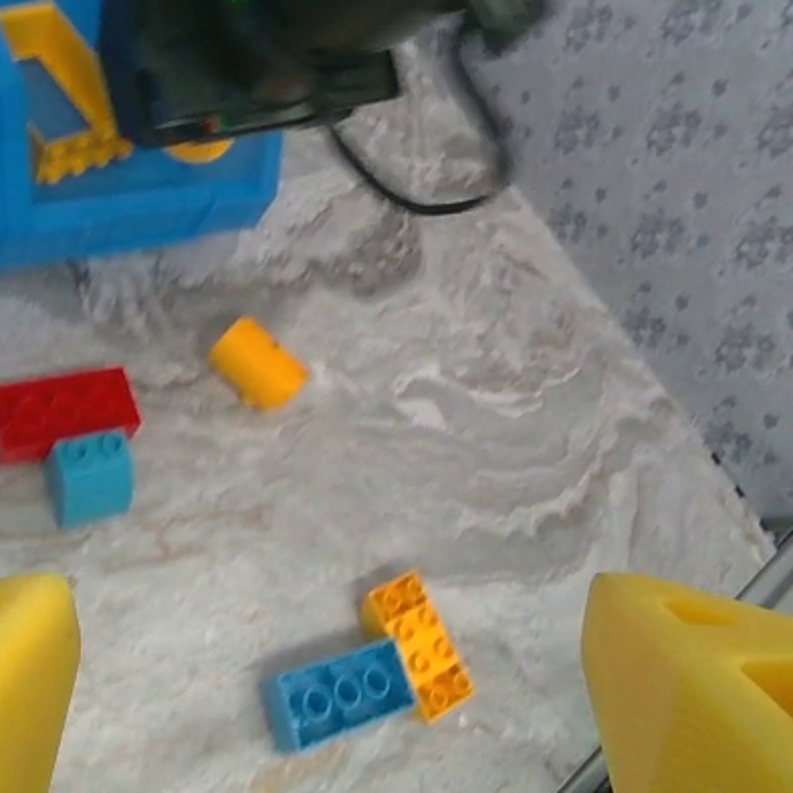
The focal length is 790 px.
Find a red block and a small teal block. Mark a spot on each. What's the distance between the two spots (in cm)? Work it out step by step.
Red block: at (33, 414), depth ≈ 35.1 cm
Small teal block: at (87, 469), depth ≈ 34.1 cm
Difference across the image ≈ 3.5 cm
Depth difference = 35.1 − 34.1 = 1.0 cm
Straight-line distance = √(difference across the image² + depth difference²) = √(3.5² + 1.0²) = 3.6 cm
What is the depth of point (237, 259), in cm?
48.1
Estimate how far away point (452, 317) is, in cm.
54.1
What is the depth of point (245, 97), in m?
0.275
